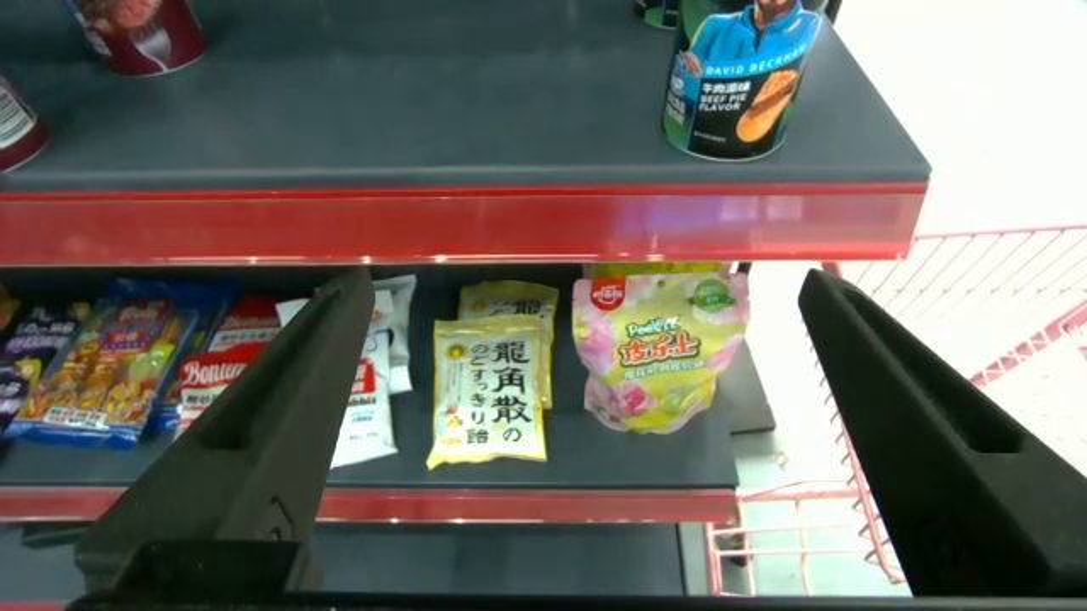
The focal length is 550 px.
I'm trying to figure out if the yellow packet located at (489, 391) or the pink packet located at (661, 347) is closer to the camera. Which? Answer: Checking the yellow packet located at (489, 391) against the pink packet located at (661, 347), the one with less depth is the pink packet.
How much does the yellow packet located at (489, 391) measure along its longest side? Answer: The object referred to as the yellow packet located at (489, 391) is roughly 189 mm long.
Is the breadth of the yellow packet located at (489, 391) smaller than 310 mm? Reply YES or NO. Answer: YES
